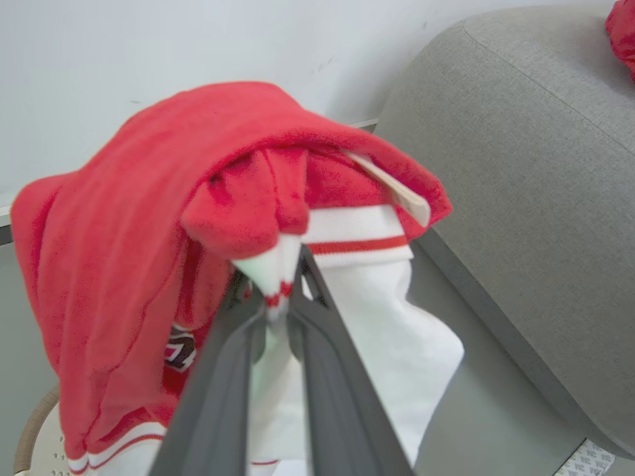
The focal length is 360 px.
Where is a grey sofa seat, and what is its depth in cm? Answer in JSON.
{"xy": [569, 203], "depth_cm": 35.9}
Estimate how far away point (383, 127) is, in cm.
56.9
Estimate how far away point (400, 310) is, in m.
0.117
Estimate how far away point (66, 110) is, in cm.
43.6
